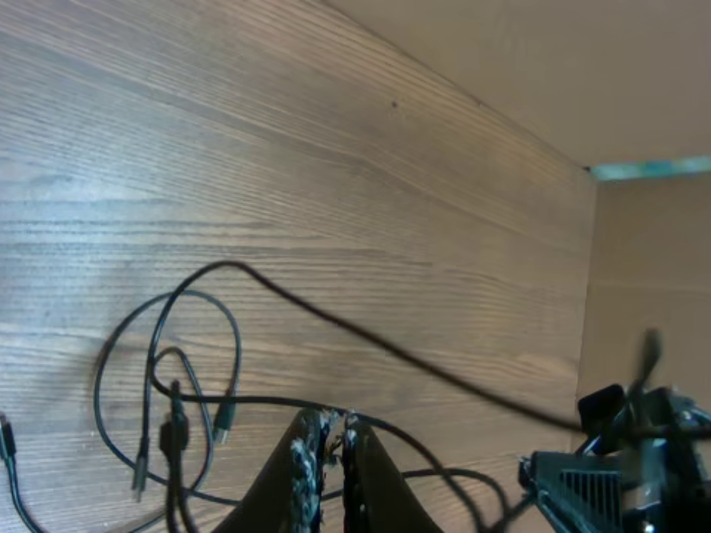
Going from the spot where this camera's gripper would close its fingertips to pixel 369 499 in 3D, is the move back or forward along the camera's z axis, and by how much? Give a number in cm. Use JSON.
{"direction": "back", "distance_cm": 3.3}

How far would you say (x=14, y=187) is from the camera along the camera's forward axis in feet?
1.13

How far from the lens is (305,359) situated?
530mm

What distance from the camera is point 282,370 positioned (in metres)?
0.51

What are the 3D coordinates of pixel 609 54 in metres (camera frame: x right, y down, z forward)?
(0.301, -0.252, 0.576)

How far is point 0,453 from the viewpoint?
344 mm

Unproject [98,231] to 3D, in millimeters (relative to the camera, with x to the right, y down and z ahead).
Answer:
(-210, -28, 385)

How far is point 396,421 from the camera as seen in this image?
0.63 metres

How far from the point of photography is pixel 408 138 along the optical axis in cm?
62.8

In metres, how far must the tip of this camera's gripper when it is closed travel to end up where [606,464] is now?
0.25

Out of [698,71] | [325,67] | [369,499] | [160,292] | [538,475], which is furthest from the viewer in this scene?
[698,71]

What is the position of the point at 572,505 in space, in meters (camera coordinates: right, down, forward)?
(0.115, 0.127, 0.256)

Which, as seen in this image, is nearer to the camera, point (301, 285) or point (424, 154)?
point (301, 285)

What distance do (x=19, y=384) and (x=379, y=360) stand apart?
1.256ft

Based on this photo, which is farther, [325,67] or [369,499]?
[325,67]

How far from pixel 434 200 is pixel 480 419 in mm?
356

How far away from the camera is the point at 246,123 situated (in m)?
0.47

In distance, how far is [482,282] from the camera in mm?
752

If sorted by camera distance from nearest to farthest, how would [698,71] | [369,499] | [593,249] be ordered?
1. [369,499]
2. [698,71]
3. [593,249]

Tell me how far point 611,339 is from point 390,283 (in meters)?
0.59

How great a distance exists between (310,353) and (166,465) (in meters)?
0.18

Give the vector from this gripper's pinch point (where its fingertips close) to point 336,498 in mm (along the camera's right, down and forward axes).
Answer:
(-18, 237, 464)

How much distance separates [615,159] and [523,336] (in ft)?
1.25

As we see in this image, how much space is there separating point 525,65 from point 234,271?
45.3 centimetres

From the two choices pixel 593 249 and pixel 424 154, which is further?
pixel 593 249

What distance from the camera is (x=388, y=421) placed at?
621mm

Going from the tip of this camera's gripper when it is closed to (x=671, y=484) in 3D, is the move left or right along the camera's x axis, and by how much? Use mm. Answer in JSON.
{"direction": "right", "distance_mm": 183}
